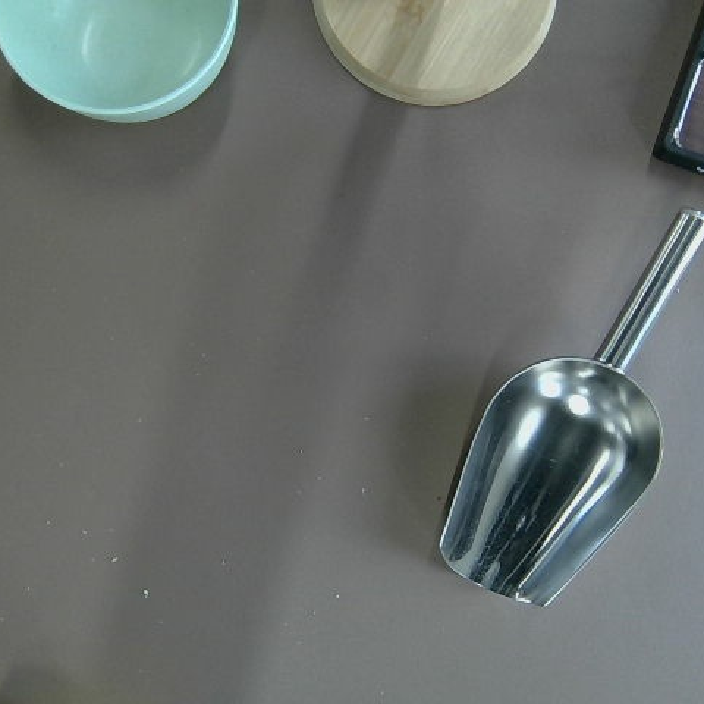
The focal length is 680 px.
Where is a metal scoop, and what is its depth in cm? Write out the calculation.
Position in the image: (565, 451)
Opposite edges: (537, 364), (661, 447)
Size in the image = √((661 − 537)² + (447 − 364)²) = 149 px
Physical size ≈ 7.9 cm
Depth = focal length × physical size / size in the image = 680 × 7.9 / 149 = 36.1 cm
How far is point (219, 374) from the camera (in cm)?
40.9
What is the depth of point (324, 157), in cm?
41.7
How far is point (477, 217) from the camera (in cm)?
41.4
